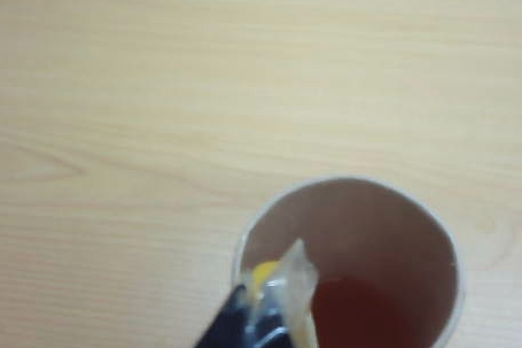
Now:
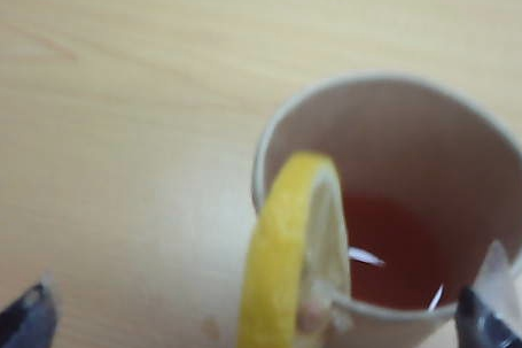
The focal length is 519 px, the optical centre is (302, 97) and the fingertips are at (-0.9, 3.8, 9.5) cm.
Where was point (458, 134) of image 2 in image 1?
[402, 224]
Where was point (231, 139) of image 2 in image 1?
[224, 233]
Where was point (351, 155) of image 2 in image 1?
[320, 245]
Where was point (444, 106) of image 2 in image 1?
[389, 201]
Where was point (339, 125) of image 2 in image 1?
[305, 222]
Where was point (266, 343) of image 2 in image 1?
out of view
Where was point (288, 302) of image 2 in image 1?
out of view
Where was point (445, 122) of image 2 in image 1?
[391, 214]
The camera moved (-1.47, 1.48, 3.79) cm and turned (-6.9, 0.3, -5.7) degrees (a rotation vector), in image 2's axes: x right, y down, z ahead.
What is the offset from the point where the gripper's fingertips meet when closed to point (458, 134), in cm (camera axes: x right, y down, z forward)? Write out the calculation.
In image 1: (402, 224)
Lens distortion: small
Corrected for the turn = (402, 224) rotated by (6.9, -0.3, 5.7) degrees = (387, 168)
Shift in x = 387 - 458 = -71 px
Pixels from centre = 387 - 302 = 85 px
Depth = (focal length * move right - pixels from centre * move ahead) / shift = (519 * (-1.47) - 85 * 3.79) / (-71) = (-762.93 - 322.15) / (-71) = -1085.08 / (-71) = 15.3 cm
Right of the camera = (x - centre x) * depth / focal length = (458 - 302) * 15.3 / 519 = 4.6 cm
Down from the camera = (y - centre y) * depth / focal length = (134 - 97) * 15.3 / 519 = 1.1 cm
Offset = (right, down, depth) - fingertips = (4.6, 1.1, 15.3) - (-0.9, 3.8, 9.5) = (5.5, -2.7, 5.8) cm
If I closed now, would that point be between the fingertips? no
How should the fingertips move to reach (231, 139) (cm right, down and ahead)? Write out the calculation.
In image 1: (224, 233)
Lens distortion: small
Corrected for the turn = (224, 233) rotated by (6.9, -0.3, 5.7) degrees = (213, 160)
Shift in y = 160 - 139 = 21 px
Pixels from centre = 160 - 97 = 63 px
Depth = (focal length * move down - pixels from centre * move ahead) / shift = (519 * 1.48 - 63 * 3.79) / 21 = (768.12 - 238.77) / 21 = 529.35 / 21 = 25.2 cm
Right of the camera = (x - centre x) * depth / focal length = (231 - 302) * 25.2 / 519 = -3.4 cm
Down from the camera = (y - centre y) * depth / focal length = (139 - 97) * 25.2 / 519 = 2.0 cm
Offset = (right, down, depth) - fingertips = (-3.4, 2.0, 25.2) - (-0.9, 3.8, 9.5) = (-2.5, -1.8, 15.7) cm
If I closed now, would that point be between the fingertips? no
